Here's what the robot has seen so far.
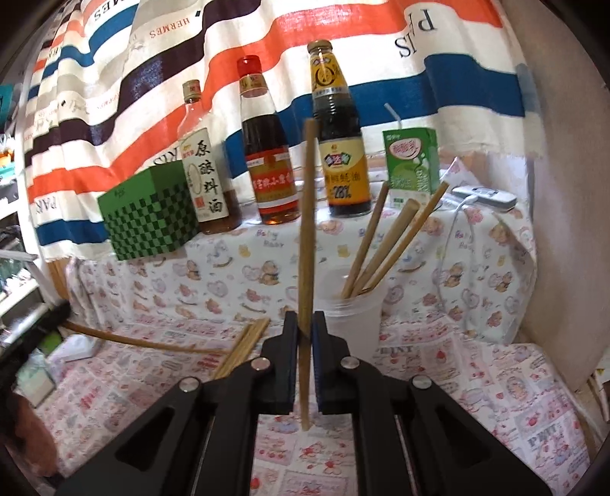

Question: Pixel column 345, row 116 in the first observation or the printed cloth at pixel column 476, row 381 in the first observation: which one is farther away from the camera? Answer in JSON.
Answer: {"result": "pixel column 345, row 116 in the first observation"}

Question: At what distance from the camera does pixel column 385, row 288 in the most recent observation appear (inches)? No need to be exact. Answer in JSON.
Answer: {"result_in": 9}

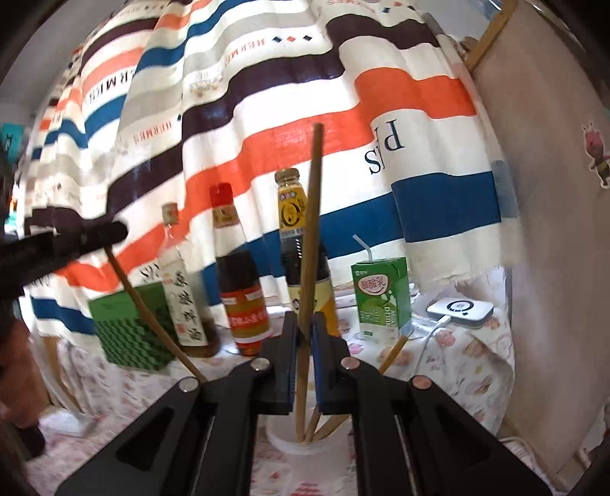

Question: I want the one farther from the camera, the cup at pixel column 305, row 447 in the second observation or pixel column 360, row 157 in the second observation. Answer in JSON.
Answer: {"result": "pixel column 360, row 157 in the second observation"}

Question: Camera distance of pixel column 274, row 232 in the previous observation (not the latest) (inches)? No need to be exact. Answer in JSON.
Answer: {"result_in": 12}

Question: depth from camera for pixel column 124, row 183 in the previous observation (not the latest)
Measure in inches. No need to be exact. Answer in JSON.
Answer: {"result_in": 11}

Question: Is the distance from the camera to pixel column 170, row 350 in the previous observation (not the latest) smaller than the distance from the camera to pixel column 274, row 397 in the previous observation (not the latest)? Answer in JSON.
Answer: {"result": false}

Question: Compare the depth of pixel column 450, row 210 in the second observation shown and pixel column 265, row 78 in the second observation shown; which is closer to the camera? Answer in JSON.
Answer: {"result": "pixel column 450, row 210 in the second observation shown"}

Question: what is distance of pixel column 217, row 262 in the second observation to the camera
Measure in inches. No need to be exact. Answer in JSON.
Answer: {"result_in": 13}

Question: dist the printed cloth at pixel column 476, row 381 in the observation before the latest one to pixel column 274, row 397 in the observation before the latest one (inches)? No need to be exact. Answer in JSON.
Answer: {"result_in": 9}

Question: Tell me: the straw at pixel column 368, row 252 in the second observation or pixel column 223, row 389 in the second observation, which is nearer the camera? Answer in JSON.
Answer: {"result": "pixel column 223, row 389 in the second observation"}

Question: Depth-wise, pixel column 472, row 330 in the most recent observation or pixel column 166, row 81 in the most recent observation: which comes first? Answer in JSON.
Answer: {"result": "pixel column 472, row 330 in the most recent observation"}

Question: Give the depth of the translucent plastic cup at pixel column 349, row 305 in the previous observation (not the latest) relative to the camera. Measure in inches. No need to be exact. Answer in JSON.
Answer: {"result_in": 8}

